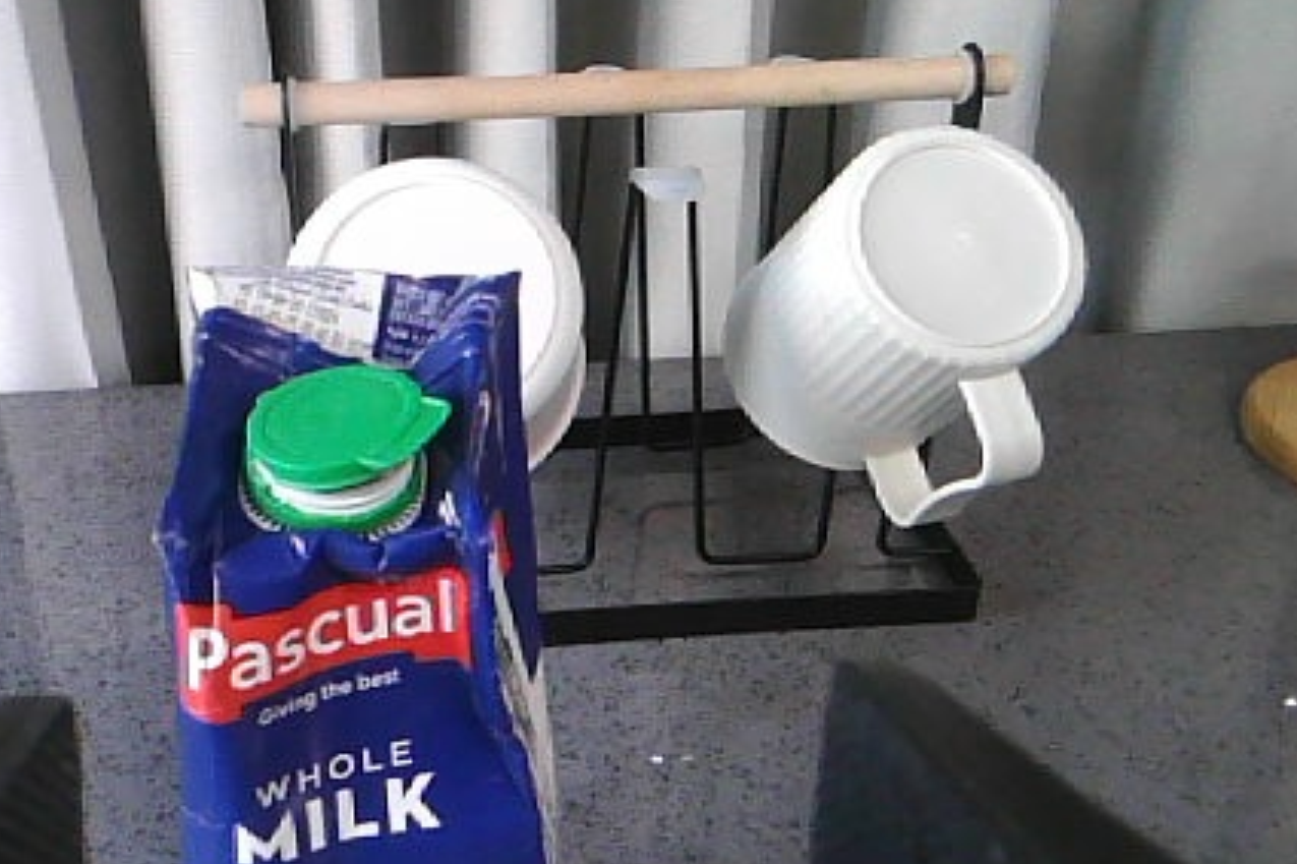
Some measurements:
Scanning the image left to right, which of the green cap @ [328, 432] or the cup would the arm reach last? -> The cup.
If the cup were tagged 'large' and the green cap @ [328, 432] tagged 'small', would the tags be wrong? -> No.
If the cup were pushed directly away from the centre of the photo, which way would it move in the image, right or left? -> Right.
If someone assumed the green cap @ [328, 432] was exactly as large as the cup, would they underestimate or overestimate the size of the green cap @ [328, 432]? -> Overestimate.
